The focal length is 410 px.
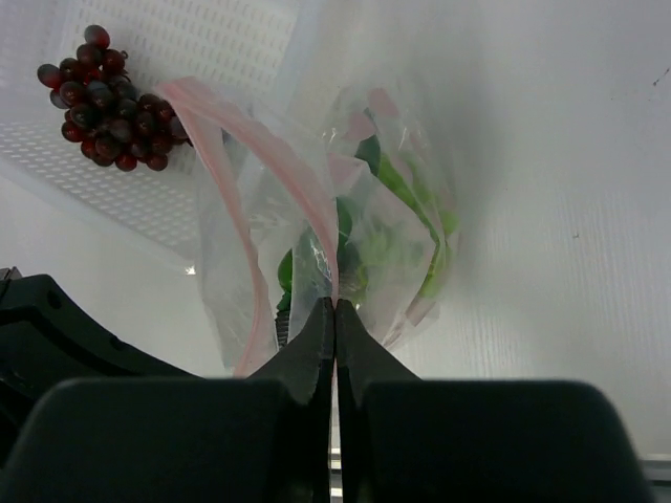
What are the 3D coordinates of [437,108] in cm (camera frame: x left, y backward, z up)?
(-8.2, -34.2, 12.3)

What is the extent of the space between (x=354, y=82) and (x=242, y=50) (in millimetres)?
112

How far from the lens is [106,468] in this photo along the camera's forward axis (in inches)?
1.20

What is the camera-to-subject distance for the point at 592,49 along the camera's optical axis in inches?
12.04

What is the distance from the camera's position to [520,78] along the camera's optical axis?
1.056 feet

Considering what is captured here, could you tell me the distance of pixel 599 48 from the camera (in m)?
0.30

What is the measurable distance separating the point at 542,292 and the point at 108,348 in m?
0.32

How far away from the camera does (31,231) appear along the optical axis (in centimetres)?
48.8

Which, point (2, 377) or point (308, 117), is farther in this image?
point (308, 117)

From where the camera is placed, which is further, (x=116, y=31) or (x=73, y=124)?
(x=116, y=31)

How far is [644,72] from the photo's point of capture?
299mm

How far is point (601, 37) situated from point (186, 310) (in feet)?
1.46

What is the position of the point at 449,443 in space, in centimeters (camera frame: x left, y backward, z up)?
(-0.8, -3.1, -1.4)

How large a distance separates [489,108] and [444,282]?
14.8 centimetres

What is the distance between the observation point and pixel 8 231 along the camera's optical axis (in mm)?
499

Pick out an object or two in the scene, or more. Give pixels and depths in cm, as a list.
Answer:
- tray (220, 63): 38.5 cm

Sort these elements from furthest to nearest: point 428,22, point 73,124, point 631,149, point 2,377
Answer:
point 73,124
point 428,22
point 631,149
point 2,377

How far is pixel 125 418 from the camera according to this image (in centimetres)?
3.3
